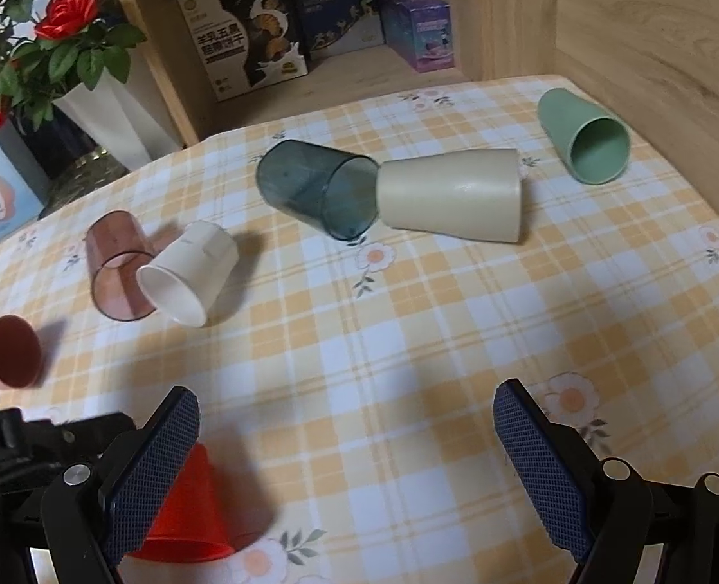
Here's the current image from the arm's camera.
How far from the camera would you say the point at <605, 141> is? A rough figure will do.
Its depth is about 13 in.

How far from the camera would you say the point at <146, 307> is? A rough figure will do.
Its depth is about 12 in.

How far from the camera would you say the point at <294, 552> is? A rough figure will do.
Its depth is about 7 in.

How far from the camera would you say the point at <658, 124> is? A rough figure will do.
Its depth is about 13 in.

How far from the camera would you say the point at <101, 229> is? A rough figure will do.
Its depth is about 12 in.

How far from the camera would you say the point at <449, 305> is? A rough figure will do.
Its depth is about 11 in.

